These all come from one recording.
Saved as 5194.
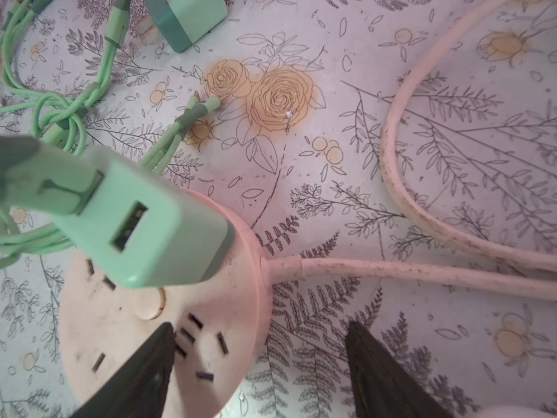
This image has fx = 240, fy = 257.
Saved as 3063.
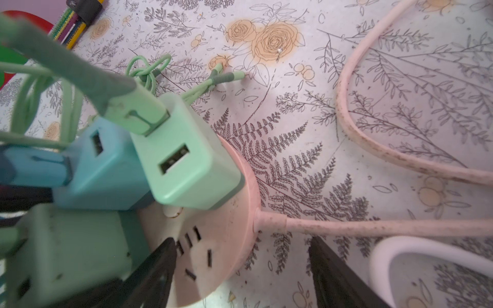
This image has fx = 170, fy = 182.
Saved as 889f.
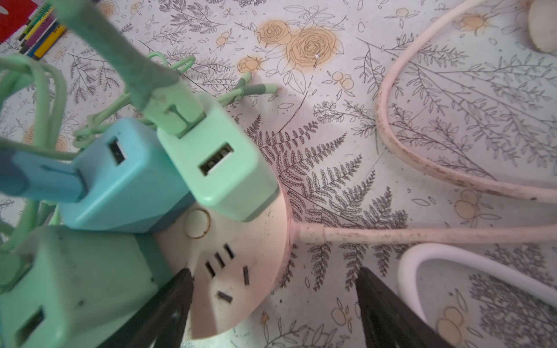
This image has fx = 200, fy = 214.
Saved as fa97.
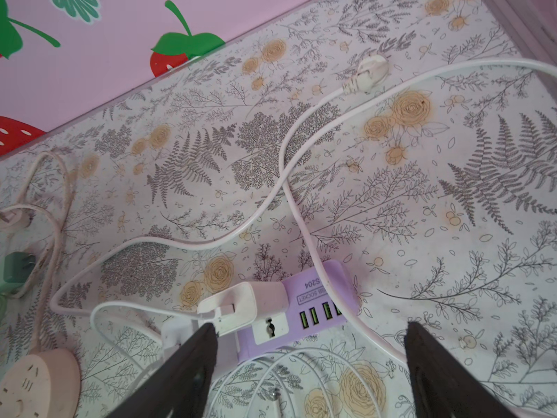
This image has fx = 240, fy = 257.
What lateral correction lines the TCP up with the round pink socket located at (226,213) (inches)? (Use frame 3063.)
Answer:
0.3in left.
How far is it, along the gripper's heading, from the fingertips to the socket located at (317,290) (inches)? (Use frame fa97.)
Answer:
About 3.5in along the axis.
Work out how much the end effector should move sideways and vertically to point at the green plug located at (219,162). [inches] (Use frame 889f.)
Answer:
0.7in left and 2.3in up in the end effector's frame.
